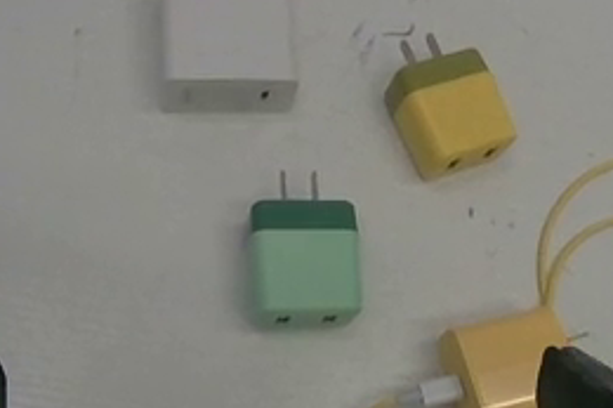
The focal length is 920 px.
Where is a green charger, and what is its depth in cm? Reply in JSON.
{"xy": [305, 241], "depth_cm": 34.5}
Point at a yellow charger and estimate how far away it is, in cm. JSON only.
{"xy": [446, 109], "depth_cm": 37.9}
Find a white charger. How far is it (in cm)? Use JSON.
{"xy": [227, 15], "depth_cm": 37.6}
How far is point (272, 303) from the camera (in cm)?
33.6
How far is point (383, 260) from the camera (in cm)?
37.8
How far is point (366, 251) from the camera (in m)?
0.38
